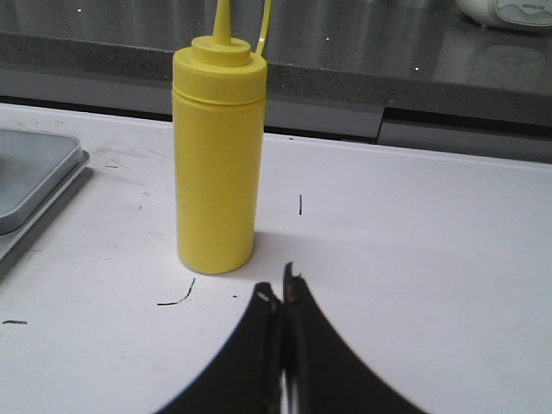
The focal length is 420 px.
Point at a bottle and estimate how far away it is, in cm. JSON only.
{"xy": [216, 159], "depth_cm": 27.9}
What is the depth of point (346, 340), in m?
0.299
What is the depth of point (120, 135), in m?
0.525
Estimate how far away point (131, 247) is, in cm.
35.7
